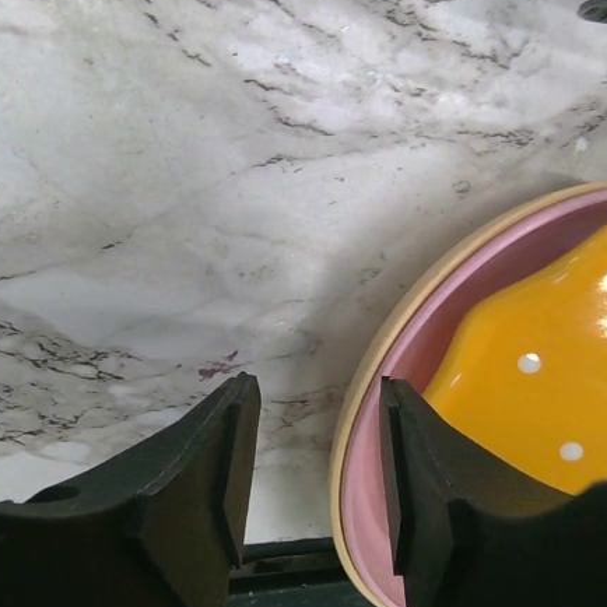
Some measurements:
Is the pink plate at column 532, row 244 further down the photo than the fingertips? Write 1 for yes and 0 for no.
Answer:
0.
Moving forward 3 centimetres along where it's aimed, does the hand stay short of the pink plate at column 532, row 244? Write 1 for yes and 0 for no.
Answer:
1
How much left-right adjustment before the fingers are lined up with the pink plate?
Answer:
6.6 centimetres to the right.
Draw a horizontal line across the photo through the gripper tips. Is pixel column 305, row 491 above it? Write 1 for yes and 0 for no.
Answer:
0.
